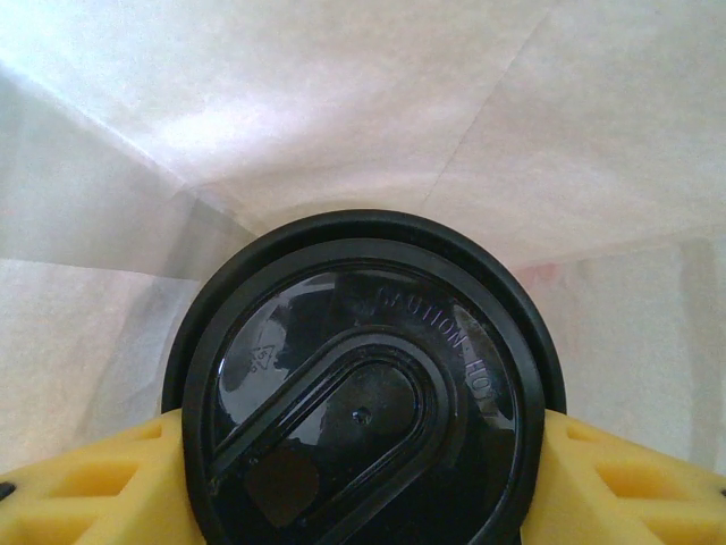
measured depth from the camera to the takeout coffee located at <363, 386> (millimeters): 86
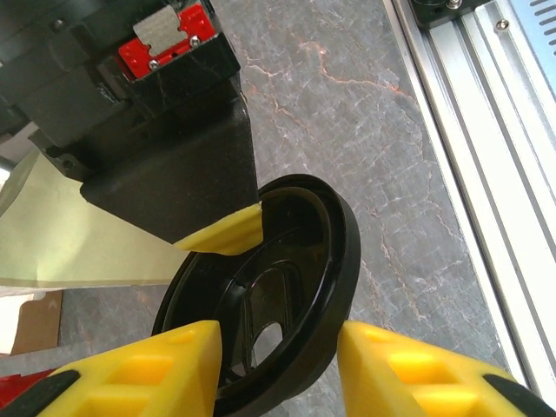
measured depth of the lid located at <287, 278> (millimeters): 139
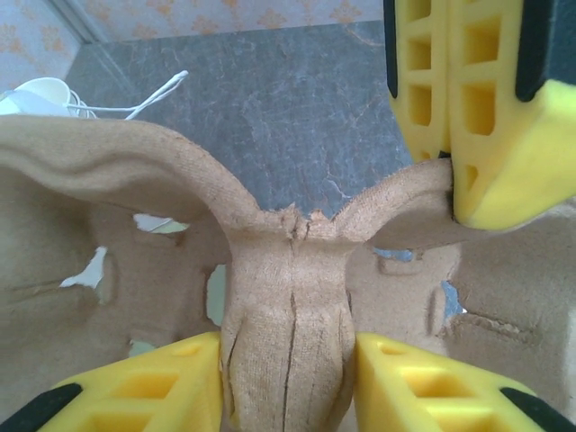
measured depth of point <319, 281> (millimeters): 79
